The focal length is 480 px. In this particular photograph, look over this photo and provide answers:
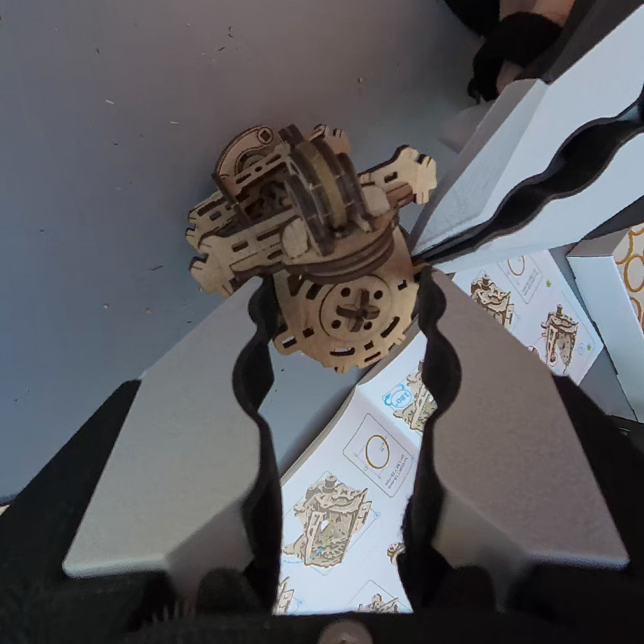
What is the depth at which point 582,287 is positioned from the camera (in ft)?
1.032

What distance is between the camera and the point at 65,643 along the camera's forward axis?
0.057 metres

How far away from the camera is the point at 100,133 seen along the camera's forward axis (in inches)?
7.54

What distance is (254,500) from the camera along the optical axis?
0.072 meters

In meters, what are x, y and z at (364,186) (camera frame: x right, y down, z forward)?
(0.012, -0.036, 0.127)

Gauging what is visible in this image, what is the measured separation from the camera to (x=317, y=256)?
12.8 cm

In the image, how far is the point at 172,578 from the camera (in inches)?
2.53

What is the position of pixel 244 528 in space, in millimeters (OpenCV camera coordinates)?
(-11, 30, 72)

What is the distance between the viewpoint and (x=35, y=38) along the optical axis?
18.0 centimetres

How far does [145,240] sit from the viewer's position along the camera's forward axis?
7.97 inches

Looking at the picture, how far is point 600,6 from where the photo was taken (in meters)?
0.132

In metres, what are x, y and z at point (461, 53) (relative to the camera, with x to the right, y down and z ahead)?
(0.079, -0.148, 0.258)
